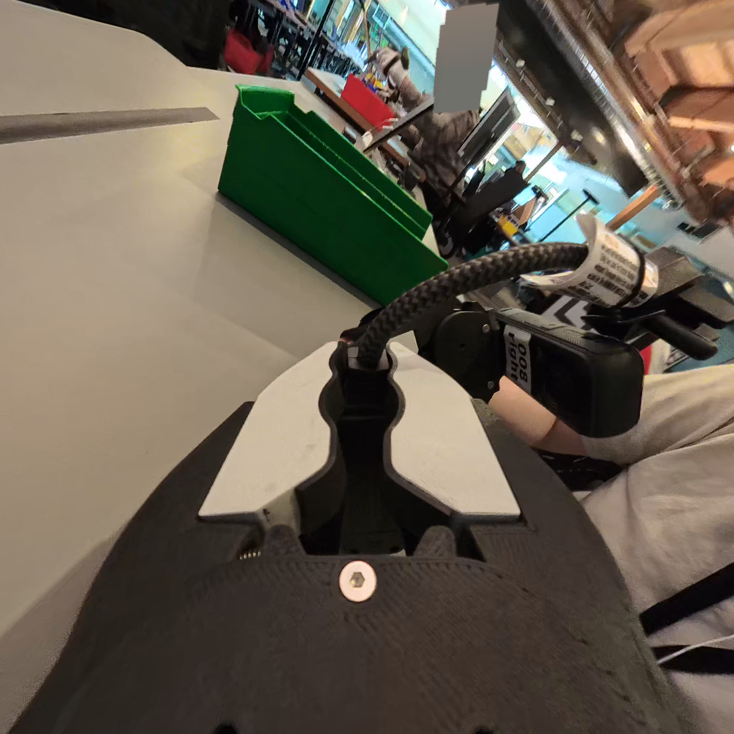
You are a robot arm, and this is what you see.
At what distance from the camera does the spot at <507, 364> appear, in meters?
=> 0.204 meters
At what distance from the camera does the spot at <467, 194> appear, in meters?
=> 3.619 meters
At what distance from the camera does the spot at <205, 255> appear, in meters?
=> 0.276 meters
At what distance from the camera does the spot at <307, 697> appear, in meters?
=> 0.039 meters
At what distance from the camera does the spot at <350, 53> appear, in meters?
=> 4.444 meters
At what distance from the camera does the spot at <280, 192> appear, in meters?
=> 0.344 meters
